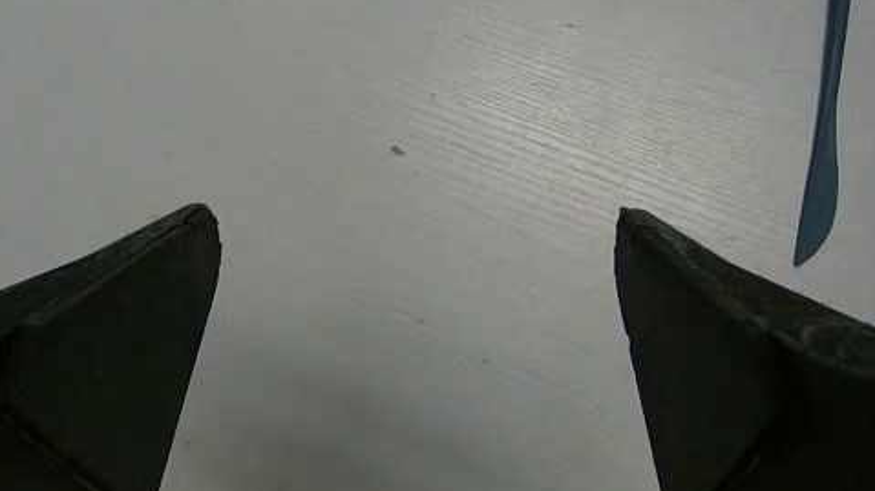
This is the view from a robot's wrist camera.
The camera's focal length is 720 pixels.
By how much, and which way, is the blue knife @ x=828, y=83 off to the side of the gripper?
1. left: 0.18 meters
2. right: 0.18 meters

2

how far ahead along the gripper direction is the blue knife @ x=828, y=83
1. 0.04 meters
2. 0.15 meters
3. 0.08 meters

2

